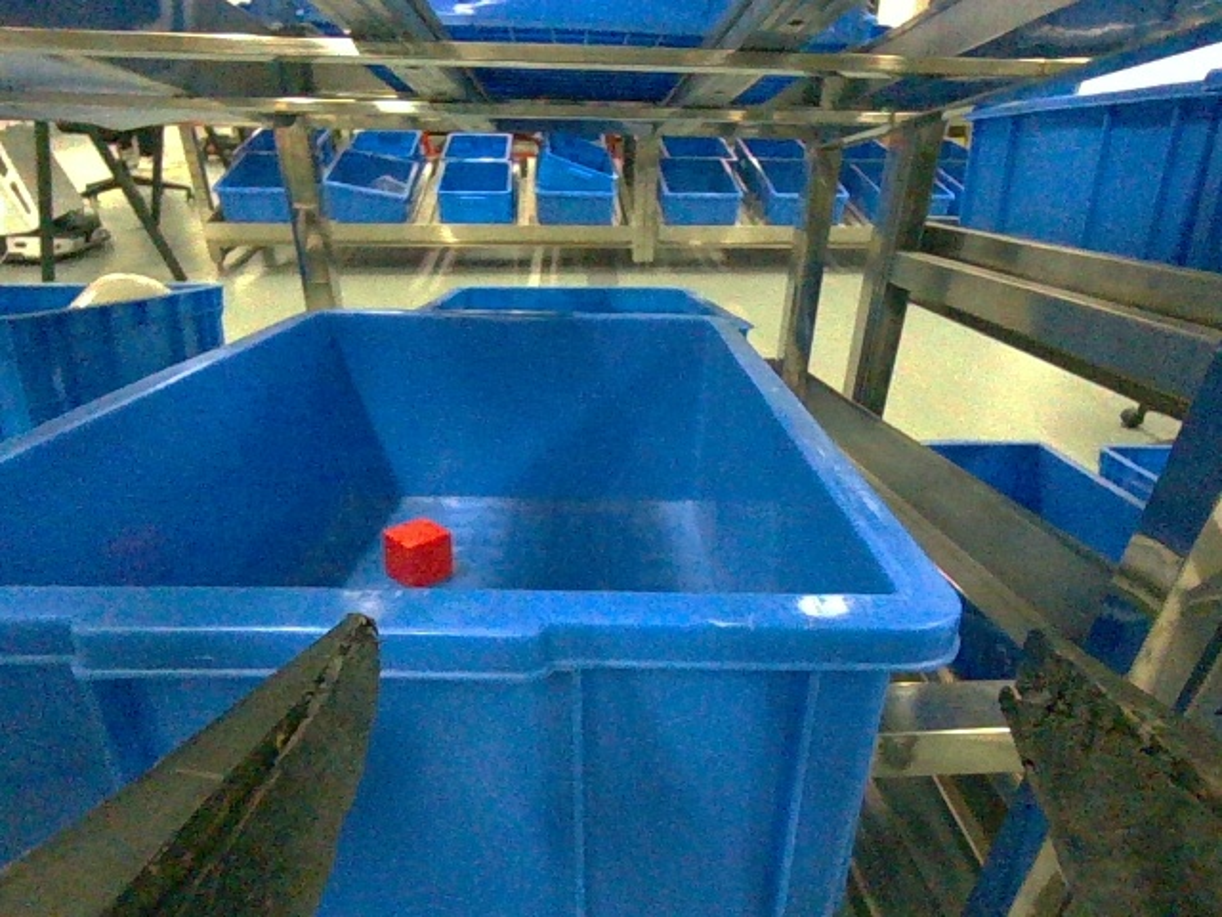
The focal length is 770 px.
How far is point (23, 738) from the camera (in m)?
0.218
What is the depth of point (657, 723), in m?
0.222
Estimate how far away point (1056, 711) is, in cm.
9.0
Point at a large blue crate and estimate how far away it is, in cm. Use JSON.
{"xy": [631, 707], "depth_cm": 21.9}
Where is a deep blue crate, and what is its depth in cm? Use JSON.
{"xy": [65, 358], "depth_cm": 72.3}
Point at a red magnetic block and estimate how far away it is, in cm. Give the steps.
Pixel: (417, 549)
Edges: (384, 552), (451, 552)
Apparent size = 451 - 384 = 67 px
True size ≈ 4.8 cm
Depth = focal length * true size / apparent size = 770 * 4.8 / 67 = 55.2 cm
